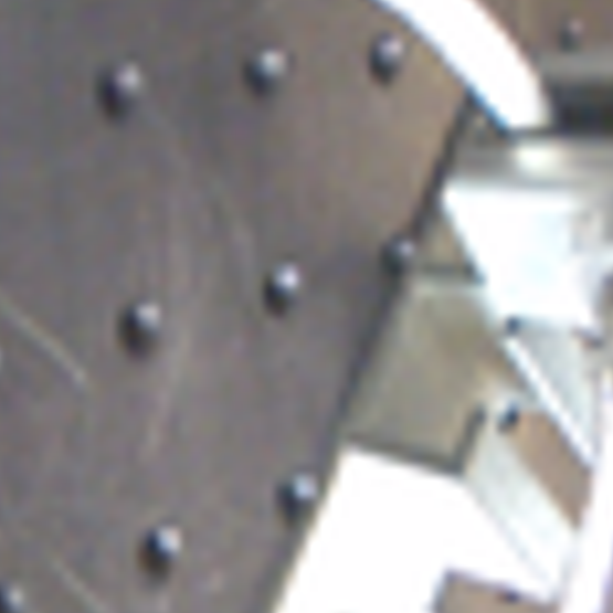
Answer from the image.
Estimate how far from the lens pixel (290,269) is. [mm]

approx. 179 mm

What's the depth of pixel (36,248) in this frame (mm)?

approx. 151 mm

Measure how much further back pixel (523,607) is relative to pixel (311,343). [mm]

approx. 37 mm

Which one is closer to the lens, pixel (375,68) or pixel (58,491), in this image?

pixel (58,491)

